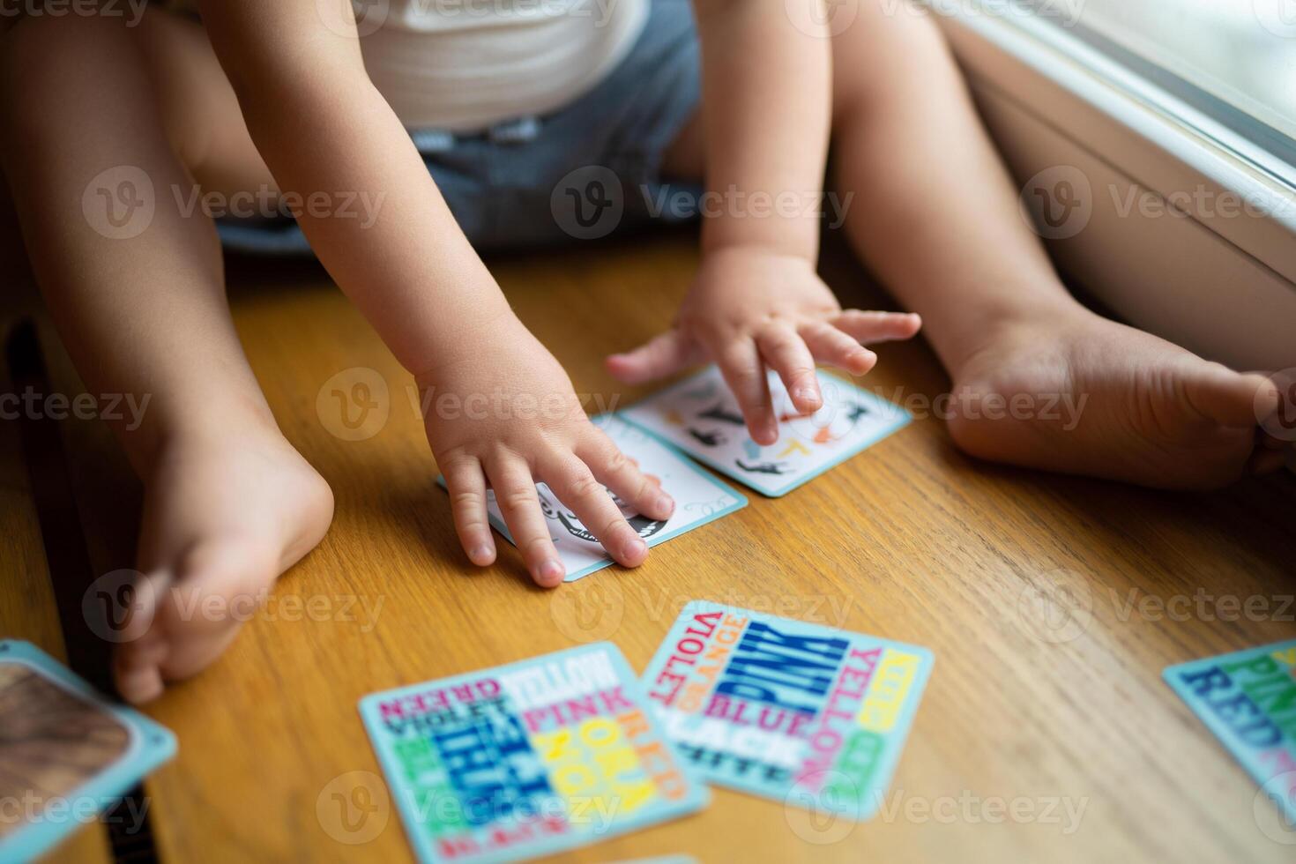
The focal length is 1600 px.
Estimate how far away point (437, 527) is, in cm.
54.2
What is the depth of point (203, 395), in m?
0.51
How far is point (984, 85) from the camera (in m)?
0.68
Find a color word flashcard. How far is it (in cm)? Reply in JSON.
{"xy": [788, 705], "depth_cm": 47.6}
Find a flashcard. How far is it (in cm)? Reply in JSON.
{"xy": [655, 532], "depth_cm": 53.7}
